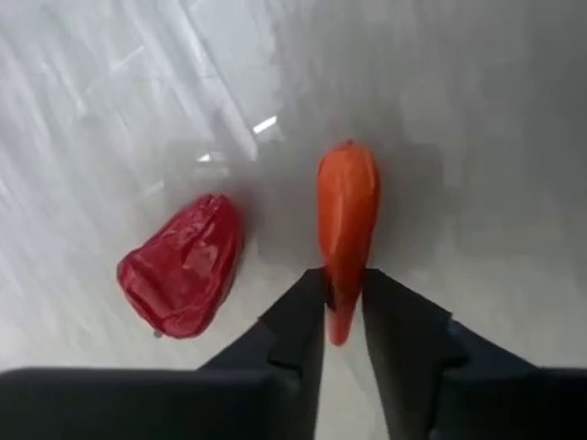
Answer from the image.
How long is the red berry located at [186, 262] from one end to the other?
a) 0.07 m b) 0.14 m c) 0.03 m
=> c
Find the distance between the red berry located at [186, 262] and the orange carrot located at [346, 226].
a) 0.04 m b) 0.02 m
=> a
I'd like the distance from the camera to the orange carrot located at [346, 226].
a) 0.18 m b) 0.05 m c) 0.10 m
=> c
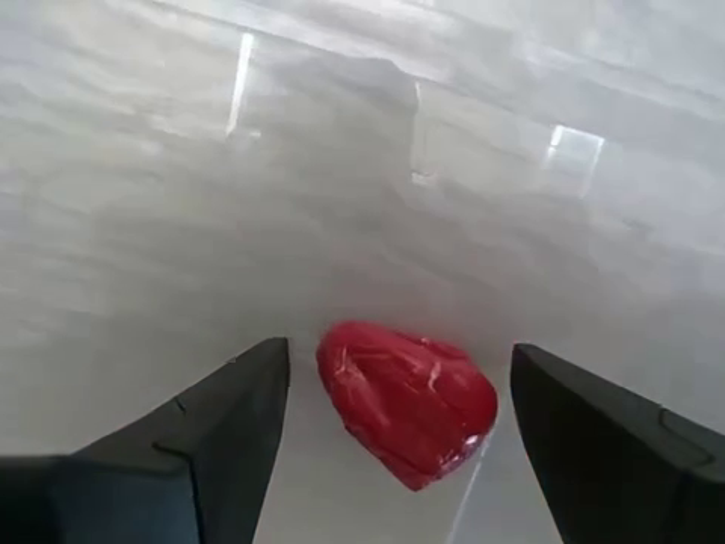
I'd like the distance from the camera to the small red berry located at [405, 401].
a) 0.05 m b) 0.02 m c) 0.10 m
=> c
